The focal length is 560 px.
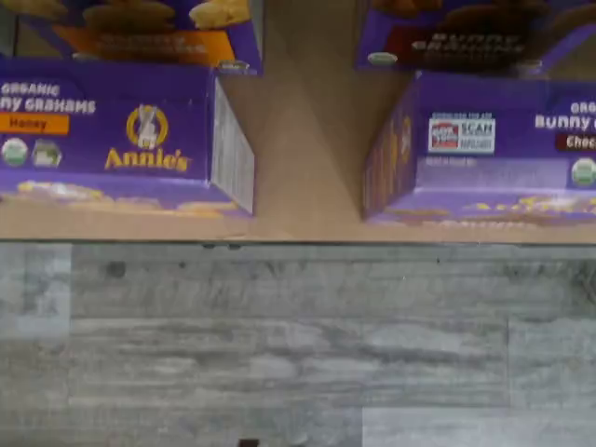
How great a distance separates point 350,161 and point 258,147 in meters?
0.069

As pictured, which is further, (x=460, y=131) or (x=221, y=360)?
(x=221, y=360)

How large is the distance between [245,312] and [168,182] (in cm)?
27.6

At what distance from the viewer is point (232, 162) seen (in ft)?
0.914

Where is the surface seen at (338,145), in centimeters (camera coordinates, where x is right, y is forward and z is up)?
(2.4, 41.8, 6.6)

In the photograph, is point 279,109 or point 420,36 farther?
point 279,109

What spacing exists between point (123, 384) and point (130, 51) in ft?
0.890

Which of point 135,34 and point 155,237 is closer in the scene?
point 135,34

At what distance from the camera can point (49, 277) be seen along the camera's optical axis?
48.3 cm

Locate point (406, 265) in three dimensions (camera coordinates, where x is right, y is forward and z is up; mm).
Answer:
(87, 485, -28)

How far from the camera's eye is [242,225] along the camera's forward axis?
16.38 inches

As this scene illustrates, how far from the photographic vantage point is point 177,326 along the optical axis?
1.577 feet

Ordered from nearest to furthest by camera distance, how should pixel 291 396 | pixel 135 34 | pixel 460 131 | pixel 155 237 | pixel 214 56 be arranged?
pixel 460 131, pixel 135 34, pixel 214 56, pixel 155 237, pixel 291 396

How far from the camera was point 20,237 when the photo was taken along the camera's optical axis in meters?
0.415

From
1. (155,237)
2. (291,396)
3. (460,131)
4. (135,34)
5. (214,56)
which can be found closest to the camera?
(460,131)

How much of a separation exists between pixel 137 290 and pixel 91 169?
28.2cm

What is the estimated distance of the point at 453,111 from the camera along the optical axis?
21.6 centimetres

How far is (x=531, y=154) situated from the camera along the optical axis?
21.5 centimetres

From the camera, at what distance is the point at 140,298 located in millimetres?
482

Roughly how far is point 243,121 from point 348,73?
0.284ft

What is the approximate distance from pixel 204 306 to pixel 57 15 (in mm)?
252

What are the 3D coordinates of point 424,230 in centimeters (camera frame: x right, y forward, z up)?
(8.7, 41.4, 0.2)

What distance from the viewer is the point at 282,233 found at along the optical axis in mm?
417
